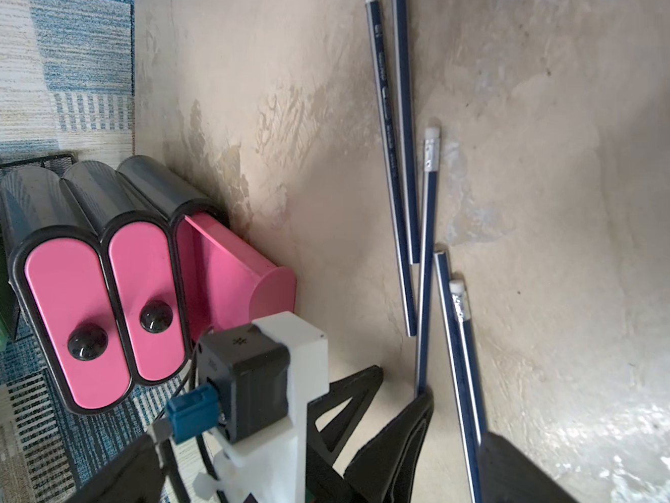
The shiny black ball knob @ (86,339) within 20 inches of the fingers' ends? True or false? True.
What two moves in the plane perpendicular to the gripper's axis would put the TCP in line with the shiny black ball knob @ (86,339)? Left by 8.2 inches, then down by 4.0 inches.
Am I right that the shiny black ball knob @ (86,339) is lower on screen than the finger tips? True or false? False.
